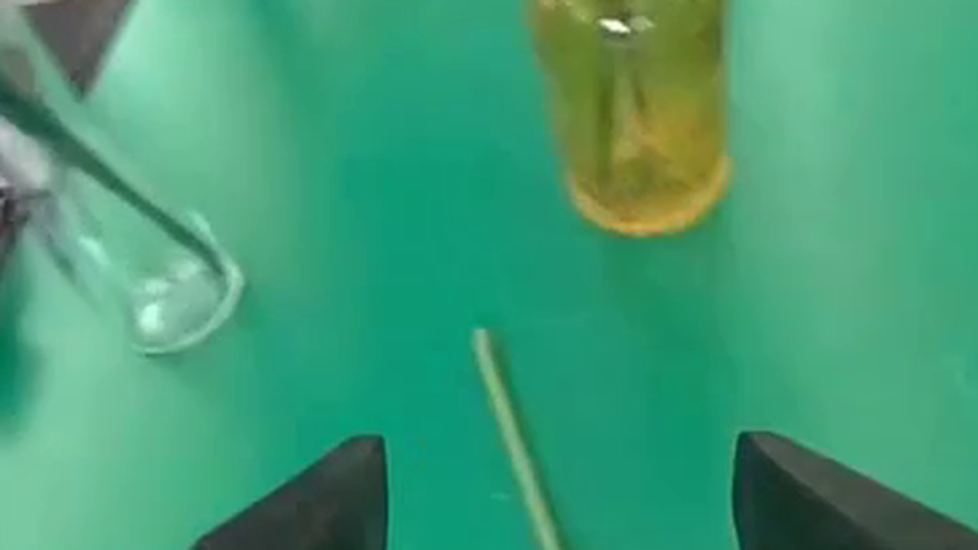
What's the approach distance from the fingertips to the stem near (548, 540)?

Approximately 5.5 in.

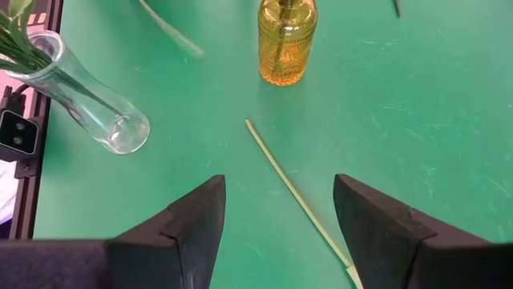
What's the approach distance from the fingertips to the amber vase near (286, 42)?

Approximately 7.9 in.

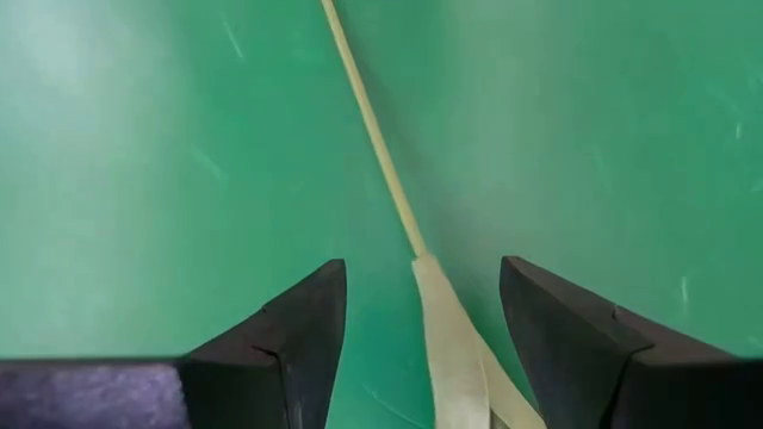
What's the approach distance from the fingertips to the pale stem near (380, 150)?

Approximately 2.2 in.

